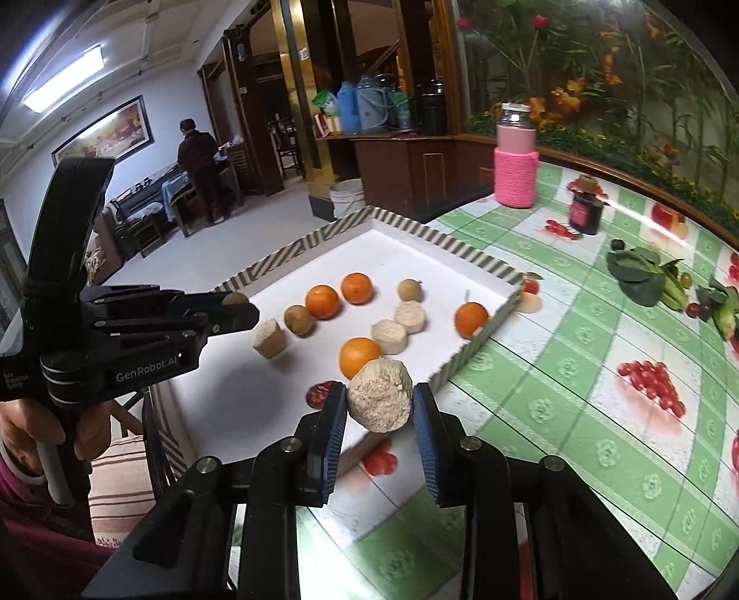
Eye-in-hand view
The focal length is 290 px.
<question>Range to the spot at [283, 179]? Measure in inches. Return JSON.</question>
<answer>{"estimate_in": 137.9}</answer>
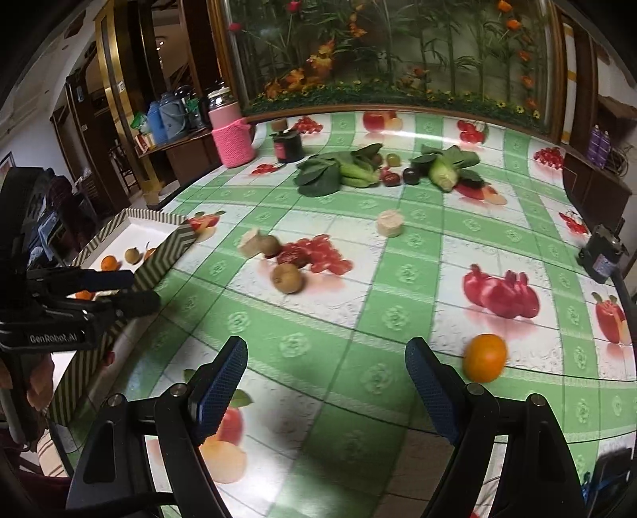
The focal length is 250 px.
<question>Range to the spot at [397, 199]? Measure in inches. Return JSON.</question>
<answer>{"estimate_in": 12.1}</answer>
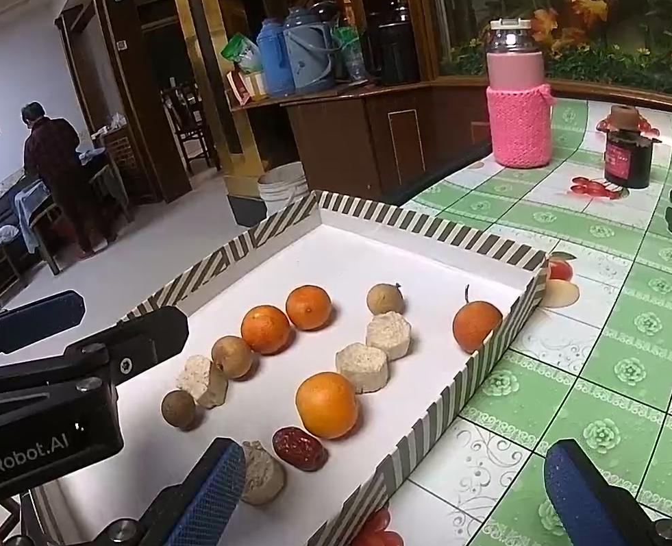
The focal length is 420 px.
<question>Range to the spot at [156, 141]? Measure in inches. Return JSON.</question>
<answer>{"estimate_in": 136.2}</answer>
